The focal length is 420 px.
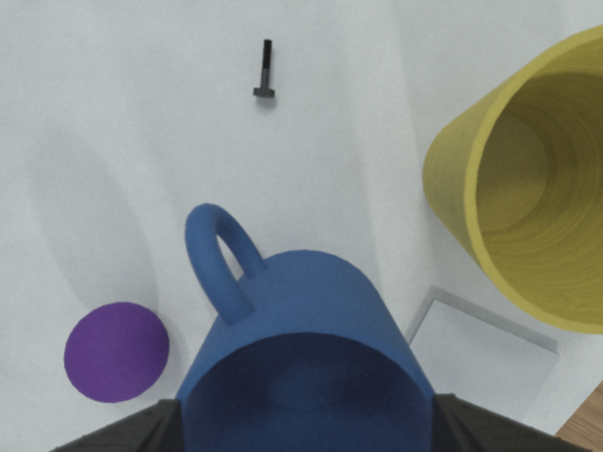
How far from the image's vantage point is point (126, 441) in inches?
3.59

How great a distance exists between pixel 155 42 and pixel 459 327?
0.193 meters

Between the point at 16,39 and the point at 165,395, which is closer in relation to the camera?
the point at 16,39

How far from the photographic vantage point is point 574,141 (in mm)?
170

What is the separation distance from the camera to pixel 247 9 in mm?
182

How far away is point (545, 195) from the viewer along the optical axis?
0.620 feet

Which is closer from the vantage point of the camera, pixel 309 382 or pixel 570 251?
pixel 570 251

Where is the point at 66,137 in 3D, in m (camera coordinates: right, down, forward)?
(-0.107, -0.040, 0.191)

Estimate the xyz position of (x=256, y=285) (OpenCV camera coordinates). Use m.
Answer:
(-0.017, 0.023, 0.158)

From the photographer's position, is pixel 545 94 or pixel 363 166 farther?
pixel 363 166

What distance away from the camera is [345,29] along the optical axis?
0.184 meters

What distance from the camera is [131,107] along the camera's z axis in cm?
18.9

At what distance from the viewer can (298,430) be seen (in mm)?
191

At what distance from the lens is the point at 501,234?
0.188m

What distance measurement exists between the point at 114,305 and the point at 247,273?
0.060m

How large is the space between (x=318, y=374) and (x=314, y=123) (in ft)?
0.396

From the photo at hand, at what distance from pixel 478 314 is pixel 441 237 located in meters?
0.044
